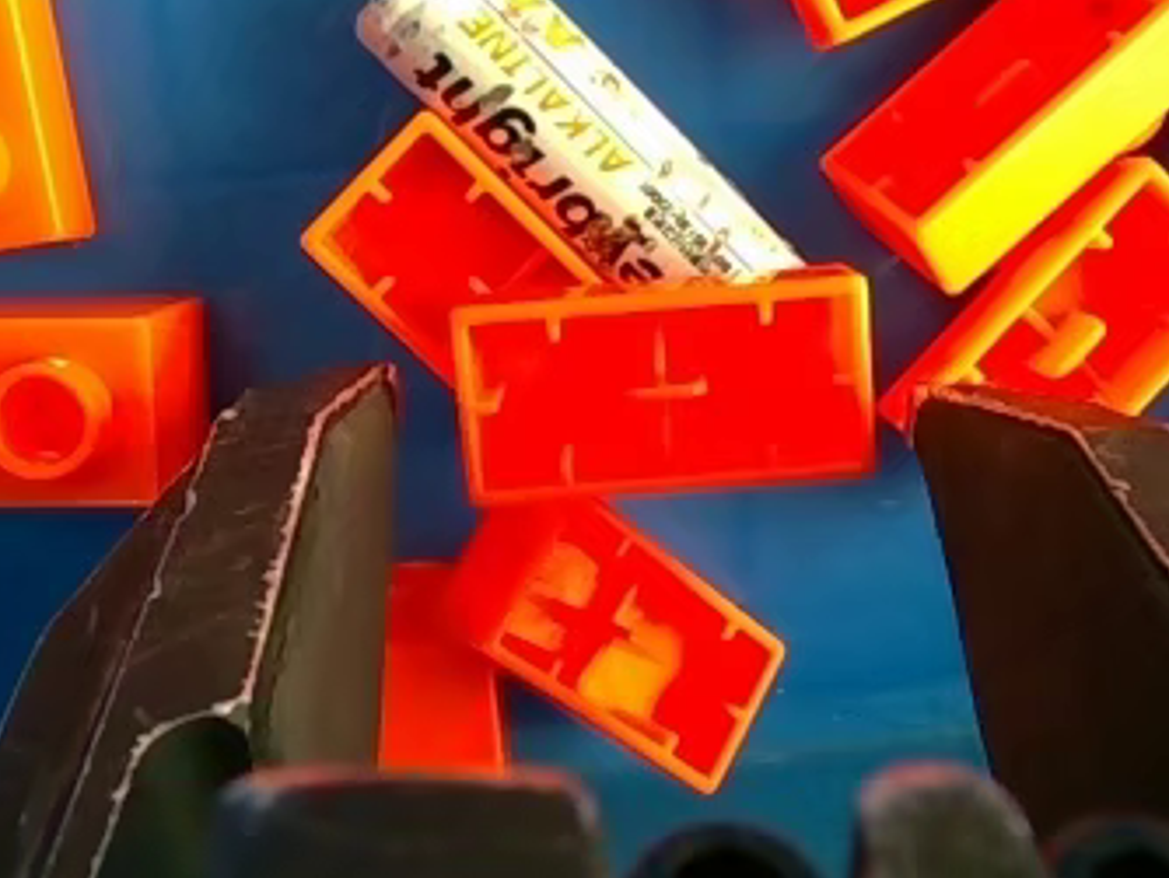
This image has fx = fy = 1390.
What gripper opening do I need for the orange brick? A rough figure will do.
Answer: 17 millimetres.
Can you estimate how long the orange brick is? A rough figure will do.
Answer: 34 millimetres.
